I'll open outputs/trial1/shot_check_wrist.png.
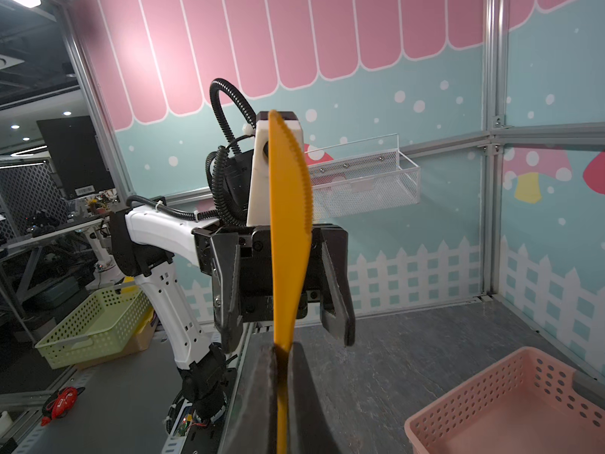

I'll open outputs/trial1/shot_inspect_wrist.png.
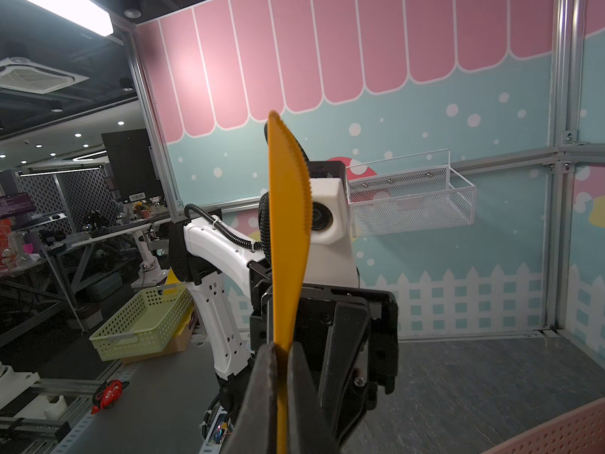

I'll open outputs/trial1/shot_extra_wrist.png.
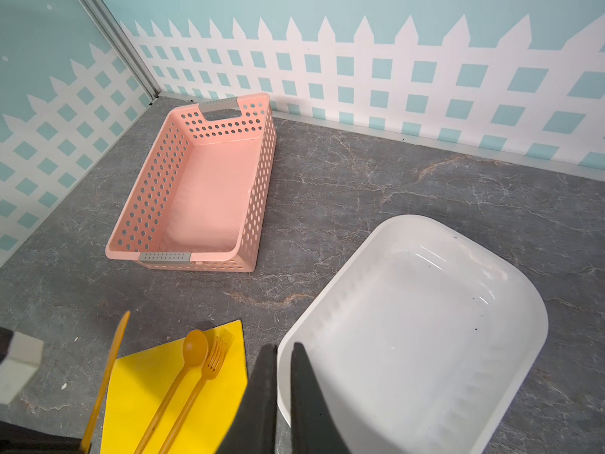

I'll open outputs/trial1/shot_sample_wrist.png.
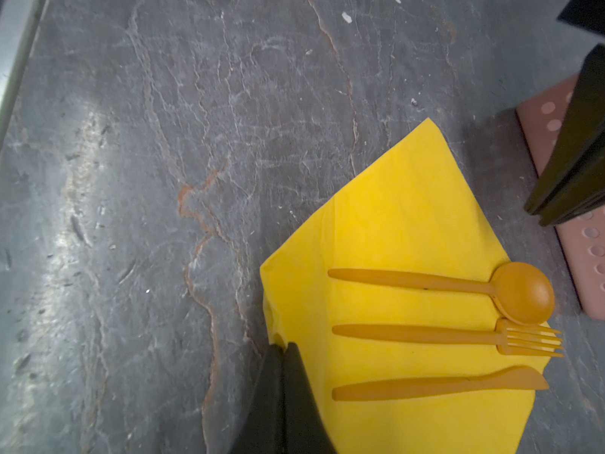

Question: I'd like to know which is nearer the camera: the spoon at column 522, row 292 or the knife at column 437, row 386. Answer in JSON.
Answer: {"result": "knife"}

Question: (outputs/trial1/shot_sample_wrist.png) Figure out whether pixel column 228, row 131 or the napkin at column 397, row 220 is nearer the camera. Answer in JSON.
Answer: {"result": "pixel column 228, row 131"}

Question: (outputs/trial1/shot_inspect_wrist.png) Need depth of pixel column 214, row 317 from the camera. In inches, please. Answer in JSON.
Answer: {"result_in": 18.3}

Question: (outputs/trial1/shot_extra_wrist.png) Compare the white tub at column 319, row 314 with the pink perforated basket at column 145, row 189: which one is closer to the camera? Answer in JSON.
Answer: {"result": "white tub"}

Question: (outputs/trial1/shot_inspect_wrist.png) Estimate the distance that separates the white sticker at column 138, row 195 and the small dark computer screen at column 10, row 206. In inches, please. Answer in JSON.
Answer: {"result_in": 108.1}

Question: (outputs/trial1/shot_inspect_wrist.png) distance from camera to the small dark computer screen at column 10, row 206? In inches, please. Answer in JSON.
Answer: {"result_in": 90.9}

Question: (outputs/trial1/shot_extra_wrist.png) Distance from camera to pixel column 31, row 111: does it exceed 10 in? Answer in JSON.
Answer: {"result": true}

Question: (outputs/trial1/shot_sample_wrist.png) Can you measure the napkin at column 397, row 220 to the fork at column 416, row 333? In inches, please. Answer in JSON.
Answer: {"result_in": 2.5}

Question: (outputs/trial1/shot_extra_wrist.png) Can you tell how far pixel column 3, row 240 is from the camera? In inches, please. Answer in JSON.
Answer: {"result_in": 20.9}

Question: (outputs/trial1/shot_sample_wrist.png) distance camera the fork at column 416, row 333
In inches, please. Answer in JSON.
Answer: {"result_in": 6.2}

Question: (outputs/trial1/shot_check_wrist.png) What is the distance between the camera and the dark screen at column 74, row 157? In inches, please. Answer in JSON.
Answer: {"result_in": 29.3}

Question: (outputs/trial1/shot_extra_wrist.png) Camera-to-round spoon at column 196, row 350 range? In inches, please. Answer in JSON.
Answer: {"result_in": 12.9}

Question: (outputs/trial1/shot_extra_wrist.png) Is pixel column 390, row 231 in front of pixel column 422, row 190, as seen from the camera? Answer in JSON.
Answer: {"result": true}

